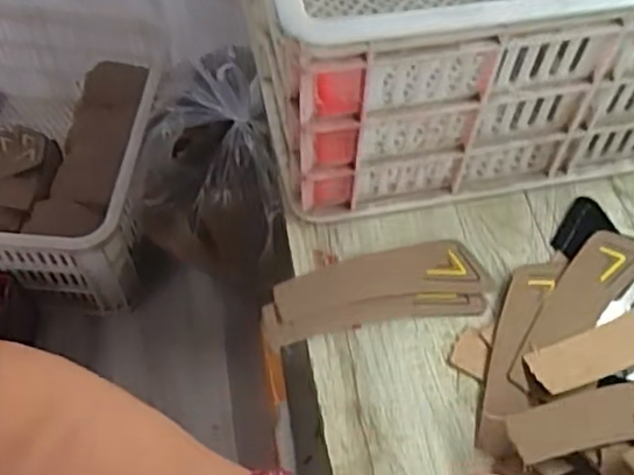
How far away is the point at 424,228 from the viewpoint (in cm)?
55.4

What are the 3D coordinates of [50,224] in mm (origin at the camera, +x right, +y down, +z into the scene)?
(-382, -16, 1087)

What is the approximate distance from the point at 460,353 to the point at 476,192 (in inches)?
5.44

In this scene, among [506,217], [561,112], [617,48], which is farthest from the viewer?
[506,217]

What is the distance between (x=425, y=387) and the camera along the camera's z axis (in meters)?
0.48

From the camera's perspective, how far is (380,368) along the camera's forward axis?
487 millimetres

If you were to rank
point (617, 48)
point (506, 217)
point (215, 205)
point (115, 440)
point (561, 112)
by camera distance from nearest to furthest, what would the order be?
point (115, 440) < point (617, 48) < point (561, 112) < point (506, 217) < point (215, 205)

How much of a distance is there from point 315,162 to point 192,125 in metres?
0.55

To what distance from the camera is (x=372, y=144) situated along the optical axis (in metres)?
0.49

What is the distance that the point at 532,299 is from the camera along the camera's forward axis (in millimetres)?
512

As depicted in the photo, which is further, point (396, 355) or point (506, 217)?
point (506, 217)

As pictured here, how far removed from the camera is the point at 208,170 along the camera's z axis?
94.0 centimetres

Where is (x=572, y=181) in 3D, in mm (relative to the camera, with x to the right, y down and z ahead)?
(206, -44, 574)

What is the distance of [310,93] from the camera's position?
43.2cm

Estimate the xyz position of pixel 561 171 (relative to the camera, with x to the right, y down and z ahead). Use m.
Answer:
(0.195, -0.051, 0.570)

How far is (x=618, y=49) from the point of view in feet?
1.51

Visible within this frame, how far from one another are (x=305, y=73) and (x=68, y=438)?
0.753 ft

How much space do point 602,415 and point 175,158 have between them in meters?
0.65

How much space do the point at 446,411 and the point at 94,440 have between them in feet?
0.82

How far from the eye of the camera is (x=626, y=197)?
575 millimetres

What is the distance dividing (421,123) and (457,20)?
0.09 m

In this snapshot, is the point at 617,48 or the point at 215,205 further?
the point at 215,205

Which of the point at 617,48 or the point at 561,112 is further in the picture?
the point at 561,112
